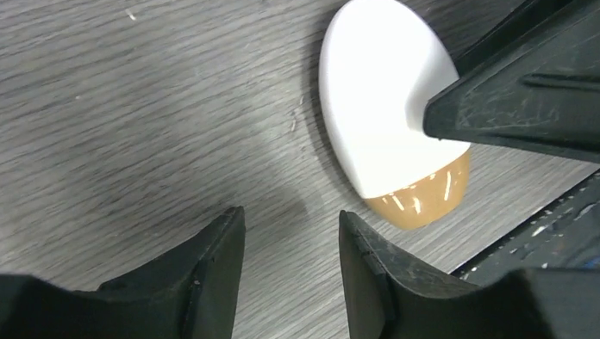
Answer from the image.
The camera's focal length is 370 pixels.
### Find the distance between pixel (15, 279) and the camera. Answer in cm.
3.5 cm

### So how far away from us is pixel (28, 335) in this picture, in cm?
3.5 cm

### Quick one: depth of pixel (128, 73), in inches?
5.0 in

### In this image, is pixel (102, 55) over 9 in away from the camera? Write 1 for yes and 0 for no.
0

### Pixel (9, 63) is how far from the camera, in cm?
11.3 cm

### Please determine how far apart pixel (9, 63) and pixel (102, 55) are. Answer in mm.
26 mm

